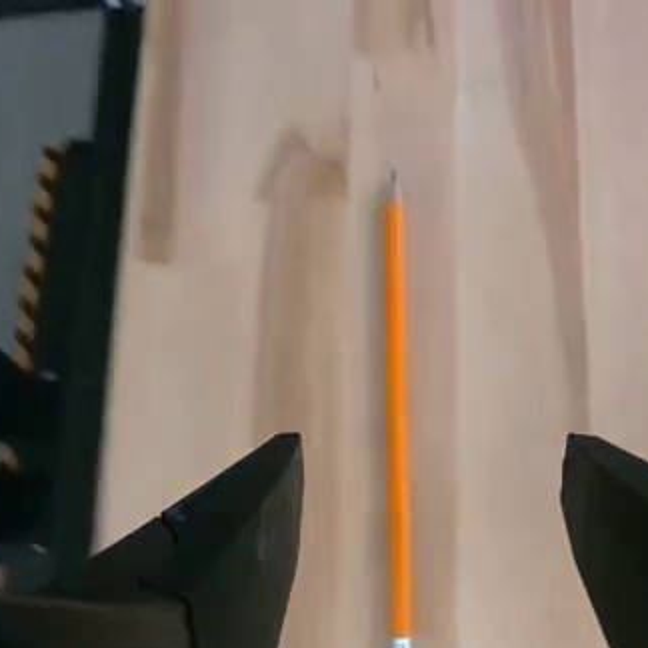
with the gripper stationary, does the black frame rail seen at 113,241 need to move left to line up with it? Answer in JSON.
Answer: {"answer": false}
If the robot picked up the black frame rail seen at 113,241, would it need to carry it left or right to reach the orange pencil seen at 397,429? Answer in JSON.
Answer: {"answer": "right"}
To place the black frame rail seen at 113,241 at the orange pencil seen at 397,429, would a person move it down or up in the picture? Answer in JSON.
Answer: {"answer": "down"}
